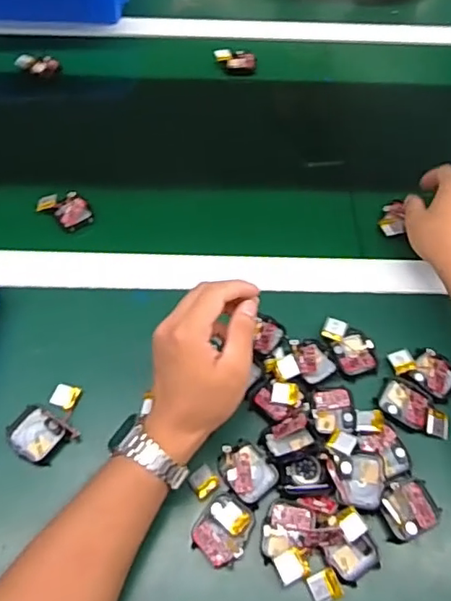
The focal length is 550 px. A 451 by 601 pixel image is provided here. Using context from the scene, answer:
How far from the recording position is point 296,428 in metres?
0.469

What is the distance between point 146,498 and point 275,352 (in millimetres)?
169

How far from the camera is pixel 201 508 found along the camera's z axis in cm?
45.5

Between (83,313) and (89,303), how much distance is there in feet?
0.037

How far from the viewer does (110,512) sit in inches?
15.69

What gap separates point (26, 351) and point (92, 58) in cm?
49.2

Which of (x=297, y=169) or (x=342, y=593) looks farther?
(x=297, y=169)

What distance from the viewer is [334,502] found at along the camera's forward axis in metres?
0.455

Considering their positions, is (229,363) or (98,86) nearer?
(229,363)

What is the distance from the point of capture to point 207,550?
43.4cm

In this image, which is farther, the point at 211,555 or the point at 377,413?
the point at 377,413

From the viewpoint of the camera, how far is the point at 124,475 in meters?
0.411

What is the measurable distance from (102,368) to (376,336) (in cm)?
25.8

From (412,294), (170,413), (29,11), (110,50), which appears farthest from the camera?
(110,50)

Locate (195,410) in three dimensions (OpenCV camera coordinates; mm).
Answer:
(-21, 78, 412)

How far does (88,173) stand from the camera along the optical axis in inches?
33.47

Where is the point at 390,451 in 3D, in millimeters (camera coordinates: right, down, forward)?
(136, 122, 470)

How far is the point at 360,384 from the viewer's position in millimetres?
502

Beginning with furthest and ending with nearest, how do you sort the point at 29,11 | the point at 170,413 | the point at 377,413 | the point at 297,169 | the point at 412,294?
the point at 297,169 → the point at 29,11 → the point at 412,294 → the point at 377,413 → the point at 170,413

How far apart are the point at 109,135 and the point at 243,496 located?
59.1 centimetres

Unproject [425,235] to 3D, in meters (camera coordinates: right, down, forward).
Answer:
(0.185, -0.061, 0.504)

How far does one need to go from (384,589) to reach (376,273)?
270 mm

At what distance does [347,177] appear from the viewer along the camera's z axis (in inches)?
39.95
